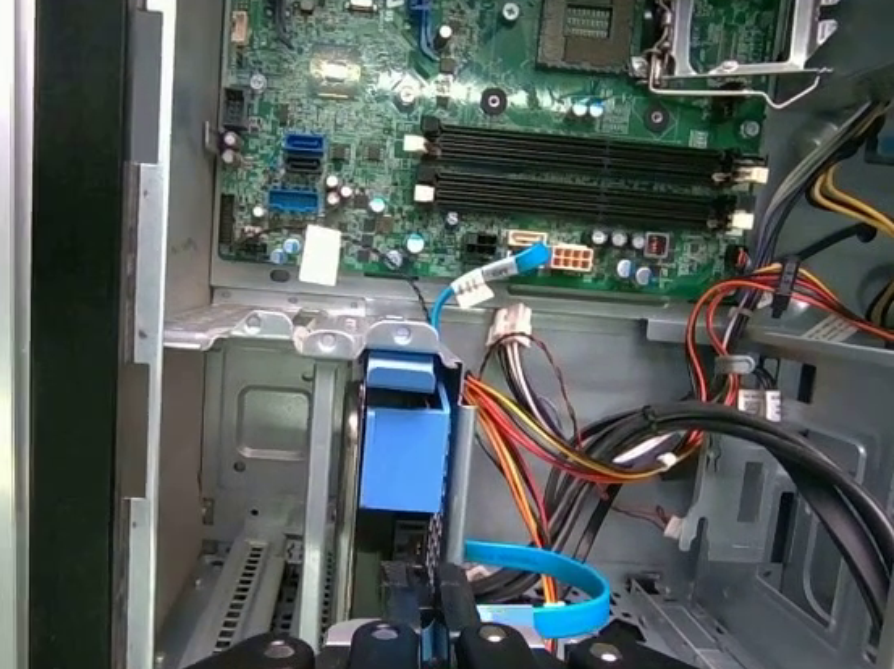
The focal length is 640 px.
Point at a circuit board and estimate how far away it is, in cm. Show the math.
Position in the image: (361, 54)
Edges: (224, 99), (760, 131)
Size in pixels = √((760 − 224)² + (131 − 99)²) = 537 px
Real size ≈ 24.3 cm
Depth = focal length × real size ÷ size in pixels = 640 × 24.3 ÷ 537 = 29.0 cm
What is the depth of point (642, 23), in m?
0.28
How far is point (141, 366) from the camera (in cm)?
14.7
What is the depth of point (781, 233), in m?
0.31
